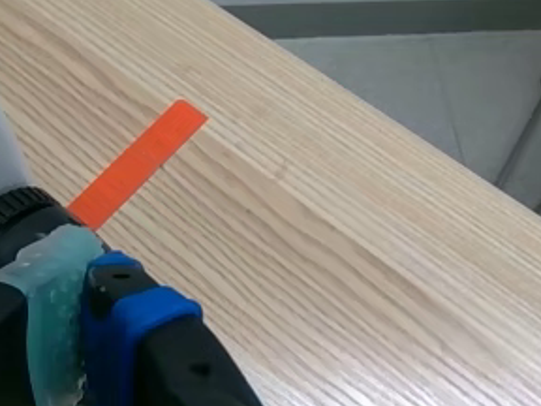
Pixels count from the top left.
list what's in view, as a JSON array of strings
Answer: ["wood-grain tabletop", "tape strip", "gripper", "grey tiled floor"]
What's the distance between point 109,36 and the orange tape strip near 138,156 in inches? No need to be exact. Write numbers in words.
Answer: Three inches.
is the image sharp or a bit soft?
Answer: a bit soft
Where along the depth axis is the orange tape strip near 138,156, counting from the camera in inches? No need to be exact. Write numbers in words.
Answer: Sixteen inches.
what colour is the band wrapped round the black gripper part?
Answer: blue
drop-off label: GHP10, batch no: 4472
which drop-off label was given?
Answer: GHP10
